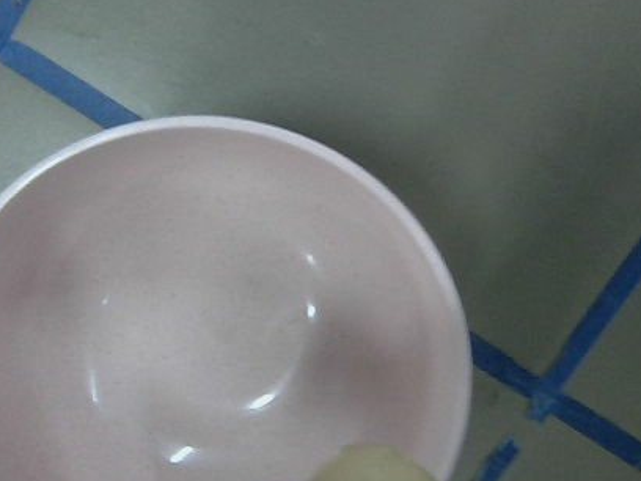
I want to know how far the spot at <173, 159> is from the spot at <514, 400>.
1. 9.5 inches
2. 6.3 inches
3. 4.1 inches
2. 6.3 inches
Distance from the spot at <233, 442> to the spot at <172, 470>?
1. 0.5 inches
2. 0.2 inches
3. 0.9 inches
4. 0.1 inches
3. 0.9 inches
Work out how far the spot at <233, 442> is from the camera's viewpoint.
1. 10.5 inches
2. 2.6 inches
3. 5.2 inches
4. 1.3 inches
1. 10.5 inches
How far is the spot at <514, 400> from me, looking through this camera?
1. 11.0 inches
2. 22.3 inches
1. 11.0 inches
Any idea how far the spot at <457, 79> is from the spot at <258, 326>?
1. 4.5 inches
2. 2.7 inches
3. 1.6 inches
4. 0.9 inches
1. 4.5 inches
How far into the scene is the spot at <457, 79>, counting from the camera?
1. 28.3 inches
2. 17.2 inches
3. 46.8 inches
4. 10.4 inches
4. 10.4 inches
From the camera, how far is the spot at <363, 433>?
1. 2.2 inches
2. 9.7 inches
3. 4.6 inches
2. 9.7 inches
what is distance of the spot at <173, 159> to the camera
1. 2.9 inches
2. 5.0 inches
3. 8.7 inches
3. 8.7 inches
